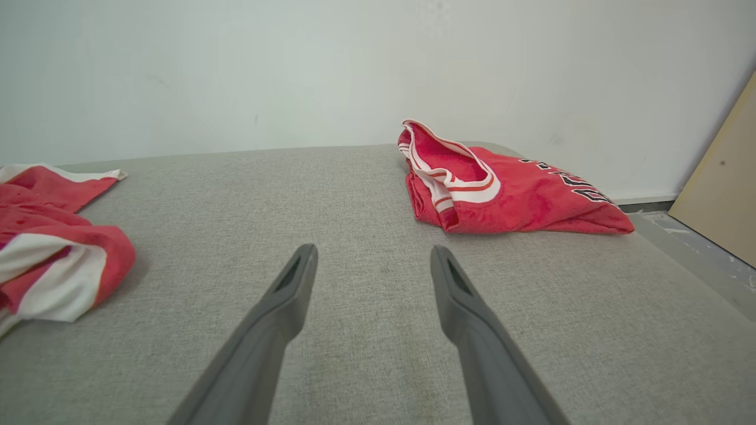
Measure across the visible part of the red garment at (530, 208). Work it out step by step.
Actual size ≈ 19.4 cm
Endpoints: (410, 169), (607, 233)
Size in pixels = √((607 - 410)² + (233 - 169)²) = 207 px
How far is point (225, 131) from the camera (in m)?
0.573
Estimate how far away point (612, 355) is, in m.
0.174
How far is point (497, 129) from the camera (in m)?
0.670
